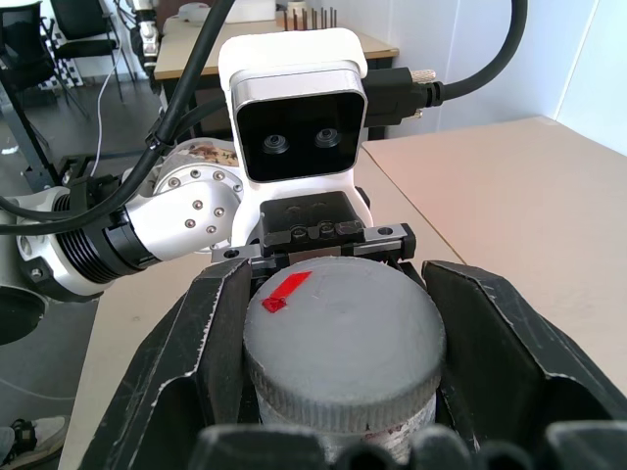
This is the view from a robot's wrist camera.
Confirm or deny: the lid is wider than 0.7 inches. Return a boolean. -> true
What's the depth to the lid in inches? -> about 3 inches
